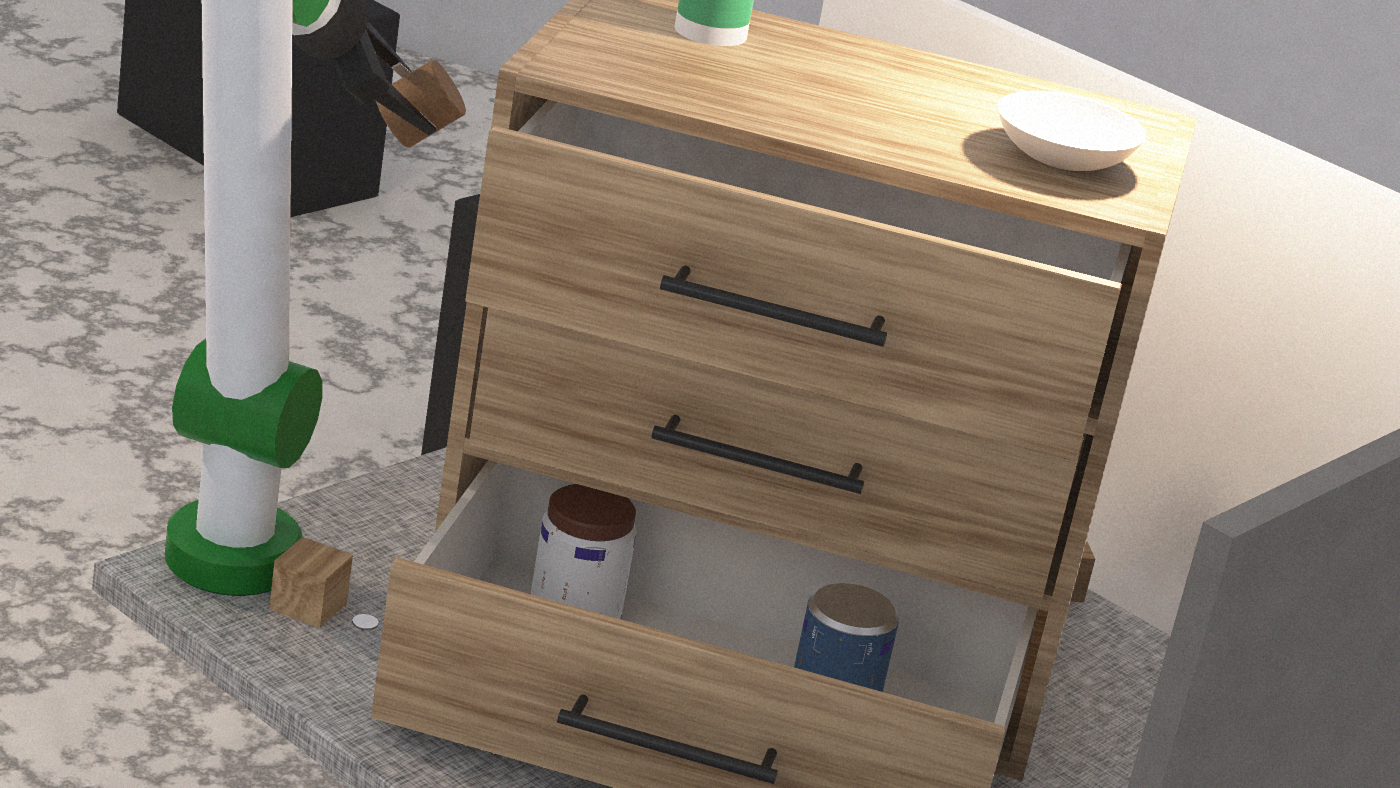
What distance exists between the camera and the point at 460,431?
7.345 ft

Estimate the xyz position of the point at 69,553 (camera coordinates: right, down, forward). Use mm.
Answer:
(-871, 220, 3814)

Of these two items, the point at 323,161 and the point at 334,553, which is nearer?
the point at 334,553

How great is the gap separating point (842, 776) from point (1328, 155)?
336.5cm

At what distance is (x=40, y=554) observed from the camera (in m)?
3.80

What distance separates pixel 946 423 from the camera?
2038 mm

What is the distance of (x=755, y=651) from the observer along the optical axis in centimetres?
231.9

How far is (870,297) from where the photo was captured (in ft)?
6.60

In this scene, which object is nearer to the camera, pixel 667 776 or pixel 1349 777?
pixel 1349 777

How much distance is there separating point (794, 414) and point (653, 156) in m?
0.29

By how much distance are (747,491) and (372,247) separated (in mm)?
2766

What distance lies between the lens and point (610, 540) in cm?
225.1

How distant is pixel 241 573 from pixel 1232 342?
90.9 cm

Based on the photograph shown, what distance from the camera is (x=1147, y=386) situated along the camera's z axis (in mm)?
2575

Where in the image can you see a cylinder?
[427,99]

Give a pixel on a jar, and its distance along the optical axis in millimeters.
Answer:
(586, 549), 2244 millimeters

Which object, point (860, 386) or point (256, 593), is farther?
point (256, 593)

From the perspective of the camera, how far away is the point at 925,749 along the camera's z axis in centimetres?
203.1

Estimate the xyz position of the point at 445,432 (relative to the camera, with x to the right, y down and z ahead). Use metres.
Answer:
(-0.337, 0.051, 3.661)
